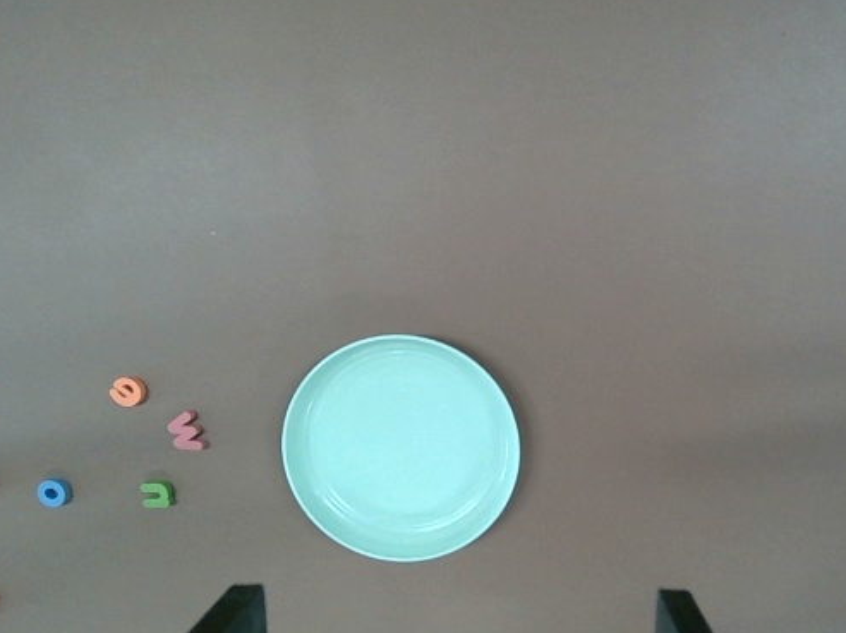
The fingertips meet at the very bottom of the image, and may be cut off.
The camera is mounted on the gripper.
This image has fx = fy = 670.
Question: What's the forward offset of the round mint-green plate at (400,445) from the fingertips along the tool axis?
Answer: 40.8 centimetres

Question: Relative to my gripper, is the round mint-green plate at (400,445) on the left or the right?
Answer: left

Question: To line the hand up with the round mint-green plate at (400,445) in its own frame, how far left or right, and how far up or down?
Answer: 8.0 centimetres to the left and 5.9 centimetres down

